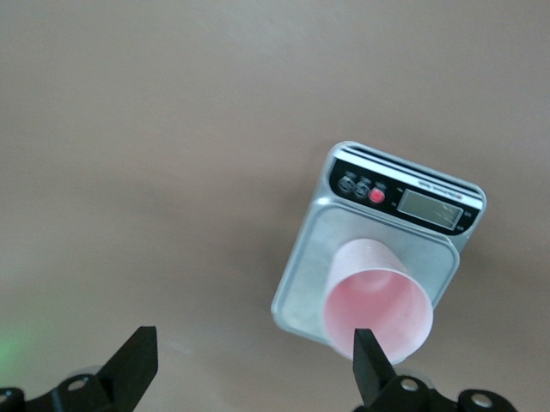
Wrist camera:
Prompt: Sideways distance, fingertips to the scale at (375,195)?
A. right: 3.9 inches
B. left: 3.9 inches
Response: A

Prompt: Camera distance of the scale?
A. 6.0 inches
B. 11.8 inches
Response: B

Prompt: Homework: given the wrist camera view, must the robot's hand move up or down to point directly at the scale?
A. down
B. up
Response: B

